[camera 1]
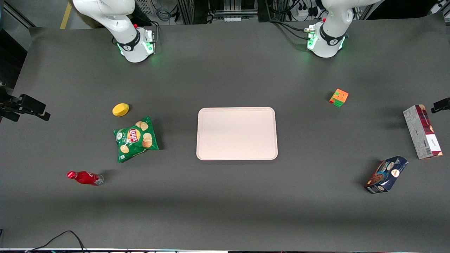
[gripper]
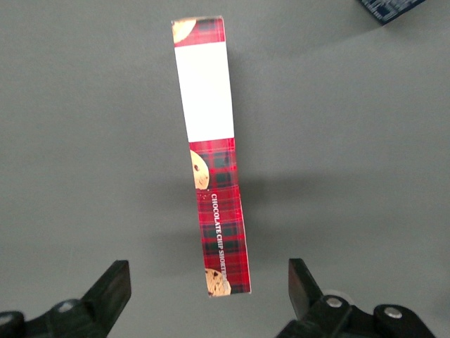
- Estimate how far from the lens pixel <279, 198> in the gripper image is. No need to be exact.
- The camera is 32 centimetres from pixel <279, 198> in the gripper image.
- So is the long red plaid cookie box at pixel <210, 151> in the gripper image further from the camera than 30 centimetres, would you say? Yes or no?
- No.
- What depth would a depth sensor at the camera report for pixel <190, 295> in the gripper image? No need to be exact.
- Somewhere near 35 centimetres.
